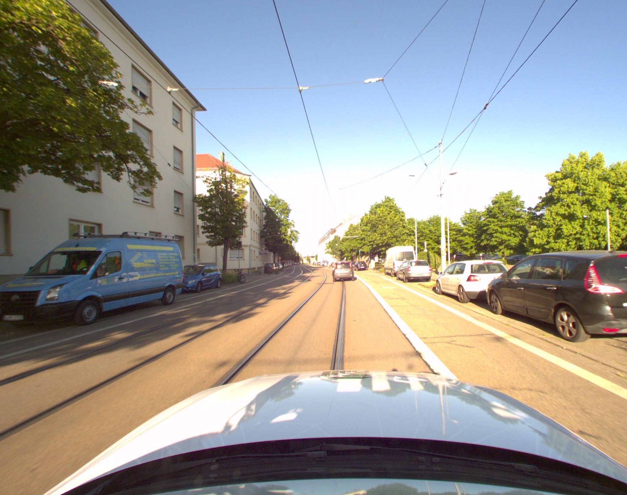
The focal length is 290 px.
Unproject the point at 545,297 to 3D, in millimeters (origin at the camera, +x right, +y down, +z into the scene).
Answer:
(4698, 989, 5434)

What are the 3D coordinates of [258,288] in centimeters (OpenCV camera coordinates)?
(-328, 250, 1802)

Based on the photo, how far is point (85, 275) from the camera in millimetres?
8890

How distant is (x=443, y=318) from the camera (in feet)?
23.9

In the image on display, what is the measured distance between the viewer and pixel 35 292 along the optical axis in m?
8.04

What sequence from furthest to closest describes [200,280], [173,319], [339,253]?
1. [339,253]
2. [200,280]
3. [173,319]

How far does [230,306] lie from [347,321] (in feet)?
17.8

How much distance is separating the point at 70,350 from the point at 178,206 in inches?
728

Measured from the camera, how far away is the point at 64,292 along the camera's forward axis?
8.22m

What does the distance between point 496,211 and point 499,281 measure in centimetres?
4382

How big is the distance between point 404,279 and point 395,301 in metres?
8.98

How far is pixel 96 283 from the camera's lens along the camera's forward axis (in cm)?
908

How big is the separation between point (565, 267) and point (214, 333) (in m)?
7.25

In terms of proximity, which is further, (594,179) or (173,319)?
(594,179)

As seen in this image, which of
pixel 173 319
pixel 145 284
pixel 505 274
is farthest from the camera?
pixel 145 284

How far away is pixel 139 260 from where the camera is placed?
1096 centimetres

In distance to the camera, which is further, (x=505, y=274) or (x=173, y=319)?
(x=173, y=319)

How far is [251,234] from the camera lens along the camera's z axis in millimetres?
46389

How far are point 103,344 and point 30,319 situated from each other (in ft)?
10.9

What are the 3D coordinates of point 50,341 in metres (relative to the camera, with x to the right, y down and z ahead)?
(-5.72, 2.06, 6.94)

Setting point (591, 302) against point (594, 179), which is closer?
point (591, 302)

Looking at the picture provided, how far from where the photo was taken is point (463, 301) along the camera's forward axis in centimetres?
950

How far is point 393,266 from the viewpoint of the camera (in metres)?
24.0
